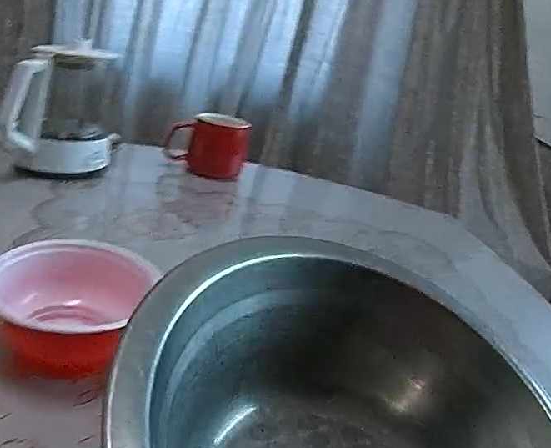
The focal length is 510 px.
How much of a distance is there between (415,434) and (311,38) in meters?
1.843

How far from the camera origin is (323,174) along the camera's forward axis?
200.4cm

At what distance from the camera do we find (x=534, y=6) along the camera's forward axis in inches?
82.57

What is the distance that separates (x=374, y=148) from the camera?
194.4 centimetres

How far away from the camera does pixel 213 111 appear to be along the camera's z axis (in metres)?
1.896

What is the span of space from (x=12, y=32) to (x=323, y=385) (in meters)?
1.887

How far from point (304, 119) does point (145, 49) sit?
64.5 centimetres

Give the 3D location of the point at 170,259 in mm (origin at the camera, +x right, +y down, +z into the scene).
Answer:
(-99, 32, 481)

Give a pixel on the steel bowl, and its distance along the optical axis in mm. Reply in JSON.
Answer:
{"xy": [358, 400], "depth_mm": 184}

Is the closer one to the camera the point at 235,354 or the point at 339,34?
the point at 235,354

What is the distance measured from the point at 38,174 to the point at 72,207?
0.383 ft

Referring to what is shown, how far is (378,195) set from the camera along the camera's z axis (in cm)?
96.7

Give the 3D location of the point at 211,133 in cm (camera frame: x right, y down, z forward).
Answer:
(-8.9, -13.4, 74.1)

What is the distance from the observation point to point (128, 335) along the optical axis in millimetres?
109

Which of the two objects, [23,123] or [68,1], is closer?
[23,123]

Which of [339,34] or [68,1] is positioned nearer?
[68,1]

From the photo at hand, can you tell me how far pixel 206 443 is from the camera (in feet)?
0.487

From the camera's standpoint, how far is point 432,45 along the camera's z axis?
1833mm
